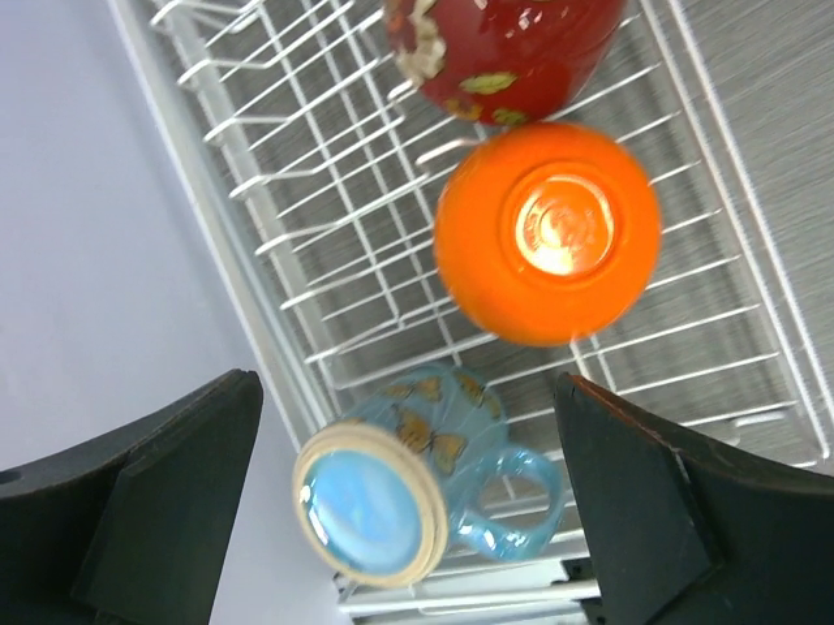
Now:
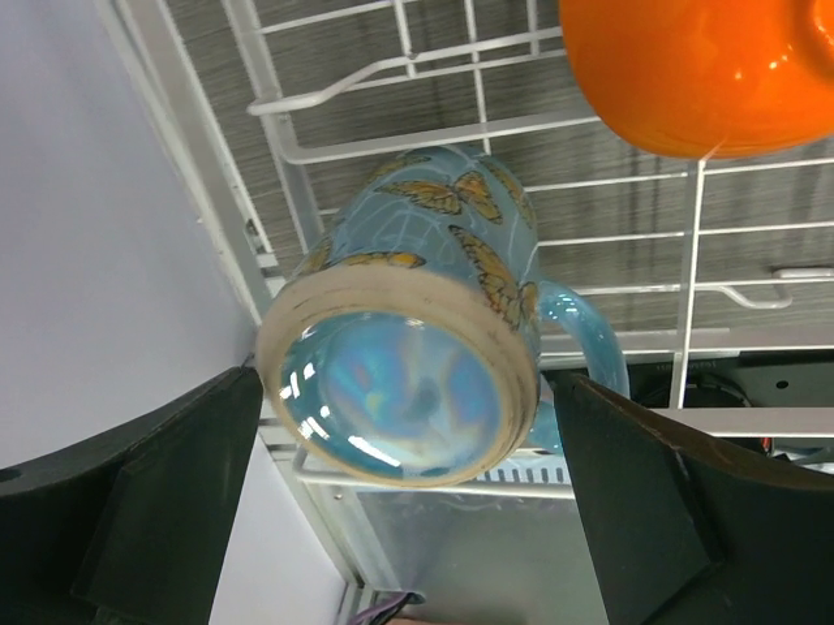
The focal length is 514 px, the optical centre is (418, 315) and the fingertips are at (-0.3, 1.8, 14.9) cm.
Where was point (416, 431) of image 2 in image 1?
[370, 540]
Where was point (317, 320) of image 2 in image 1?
[316, 458]
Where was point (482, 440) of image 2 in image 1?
[410, 551]
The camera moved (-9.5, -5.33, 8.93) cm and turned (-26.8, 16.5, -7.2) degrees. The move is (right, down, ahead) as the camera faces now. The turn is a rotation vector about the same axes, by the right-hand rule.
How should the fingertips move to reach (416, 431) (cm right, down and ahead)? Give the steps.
In image 1: (370, 540)
Lens distortion: small
With the camera's turn undone = (370, 540) rotated by (26.8, -16.5, 7.2) degrees = (208, 275)
Parallax in x = 208 − 416 = -208 px
Pixels from centre = 208 − 418 = -210 px
Depth = (focal length × move right − pixels from centre × move ahead) ÷ parallax = (514 × (-9.5) − (-210) × 8.93) ÷ (-208) = (-4883 − (-1875.3)) ÷ (-208) = -3007.7 ÷ (-208) = 14.5 cm
Right of the camera = (x − centre x) × depth ÷ focal length = (416 − 418) × 14.5 ÷ 514 = -0.1 cm
Down from the camera = (y − centre y) × depth ÷ focal length = (431 − 315) × 14.5 ÷ 514 = 3.3 cm
From the fingertips = (right, down, depth) − fingertips = (-0.1, 3.3, 14.5) − (-0.3, 1.8, 14.9) = (0.2, 1.5, -0.4) cm
Between the fingers? yes
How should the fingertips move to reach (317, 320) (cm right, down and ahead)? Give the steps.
In image 1: (316, 458)
Lens distortion: small
With the camera's turn undone = (316, 458) rotated by (26.8, -16.5, 7.2) degrees = (145, 188)
Parallax in x = 145 − 317 = -172 px
Pixels from centre = 145 − 418 = -273 px
Depth = (focal length × move right − pixels from centre × move ahead) ÷ parallax = (514 × (-9.5) − (-273) × 8.93) ÷ (-172) = (-4883 − (-2437.89)) ÷ (-172) = -2445.11 ÷ (-172) = 14.2 cm
Right of the camera = (x − centre x) × depth ÷ focal length = (317 − 418) × 14.2 ÷ 514 = -2.8 cm
Down from the camera = (y − centre y) × depth ÷ focal length = (320 − 315) × 14.2 ÷ 514 = 0.1 cm
From the fingertips = (right, down, depth) − fingertips = (-2.8, 0.1, 14.2) − (-0.3, 1.8, 14.9) = (-2.5, -1.7, -0.7) cm
Between the fingers? maybe
